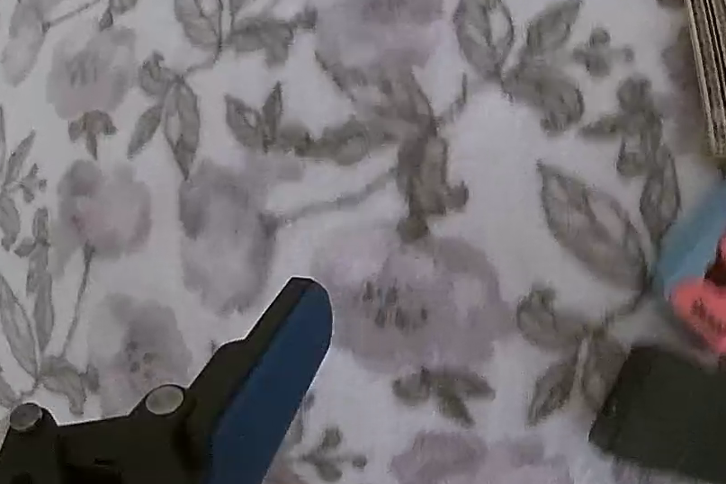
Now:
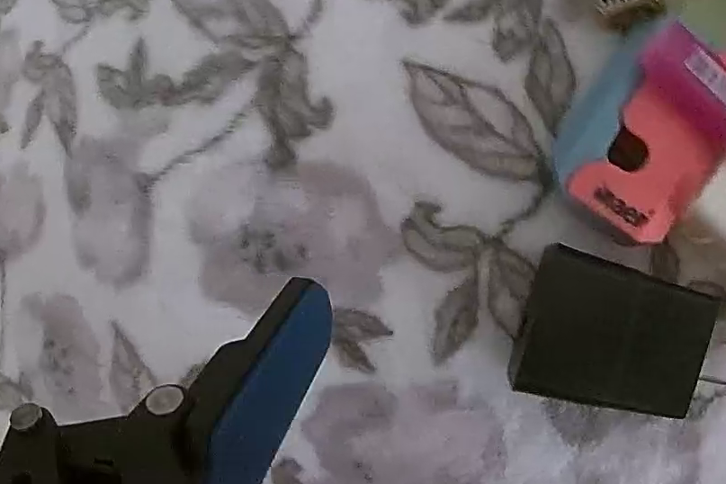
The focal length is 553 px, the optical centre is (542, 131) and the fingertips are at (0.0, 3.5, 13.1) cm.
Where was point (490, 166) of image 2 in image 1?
[601, 267]
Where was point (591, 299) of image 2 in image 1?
[662, 382]
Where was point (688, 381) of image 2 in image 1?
out of view
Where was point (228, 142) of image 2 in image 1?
[363, 204]
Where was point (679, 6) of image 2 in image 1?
out of view
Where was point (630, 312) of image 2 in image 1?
[692, 397]
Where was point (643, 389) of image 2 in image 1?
[693, 461]
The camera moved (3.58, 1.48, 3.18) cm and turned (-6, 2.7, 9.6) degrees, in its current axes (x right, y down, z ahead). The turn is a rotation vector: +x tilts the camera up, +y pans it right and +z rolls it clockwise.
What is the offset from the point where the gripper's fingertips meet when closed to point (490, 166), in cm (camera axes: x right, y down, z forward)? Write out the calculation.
Match in image 1: (601, 267)
Lens distortion: small
Corrected for the turn = (601, 267) rotated by (6, -2.7, -9.6) degrees = (591, 197)
Shift in x = 591 - 490 = 101 px
Pixels from centre = 591 - 542 = 49 px
Depth = (focal length * move right - pixels from centre * move ahead) / shift = (553 * 3.58 - 49 * 3.18) / 101 = (1979.74 - 155.82) / 101 = 1823.92 / 101 = 18.1 cm
Right of the camera = (x - centre x) * depth / focal length = (490 - 542) * 18.1 / 553 = -1.7 cm
Down from the camera = (y - centre y) * depth / focal length = (166 - 131) * 18.1 / 553 = 1.1 cm
From the fingertips = (right, down, depth) - fingertips = (-1.7, 1.1, 18.1) - (0.0, 3.5, 13.1) = (-1.7, -2.4, 5.0) cm
Would the fingertips close on that exact spot? no
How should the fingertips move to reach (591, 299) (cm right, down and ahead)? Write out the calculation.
Match in image 1: (662, 382)
Lens distortion: too large to triangulate
Depth ~ 14.0 cm
Right of the camera ~ 1.3 cm
Down from the camera ~ 4.4 cm
From the fingertips = (right, down, depth) - fingertips = (1.3, 4.4, 14.0) - (0.0, 3.5, 13.1) = (1.3, 0.9, 0.9) cm
Would the fingertips close on that exact spot? maybe
